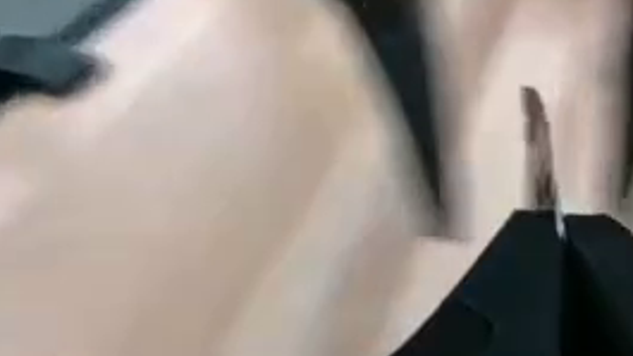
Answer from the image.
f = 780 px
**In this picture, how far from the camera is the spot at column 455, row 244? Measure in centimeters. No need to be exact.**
27 centimeters, roughly.

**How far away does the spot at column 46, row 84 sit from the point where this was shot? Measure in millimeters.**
351 millimeters, roughly.

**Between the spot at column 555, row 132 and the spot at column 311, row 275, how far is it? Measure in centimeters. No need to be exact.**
I get 12 centimeters.

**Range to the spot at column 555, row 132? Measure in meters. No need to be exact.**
Roughly 0.31 meters from the viewpoint.

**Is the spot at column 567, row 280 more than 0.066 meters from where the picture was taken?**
Yes.

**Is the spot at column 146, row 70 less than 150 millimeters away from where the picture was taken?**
No.

